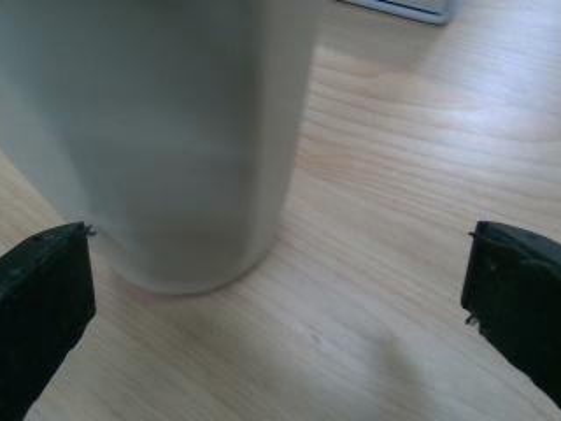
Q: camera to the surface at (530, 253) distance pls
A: About 7.6 cm
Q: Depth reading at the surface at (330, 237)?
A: About 14.6 cm
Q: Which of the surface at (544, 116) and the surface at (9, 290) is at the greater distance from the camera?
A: The surface at (544, 116)
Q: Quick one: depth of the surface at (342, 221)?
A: About 15.0 cm
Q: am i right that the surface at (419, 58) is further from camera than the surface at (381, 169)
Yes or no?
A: Yes
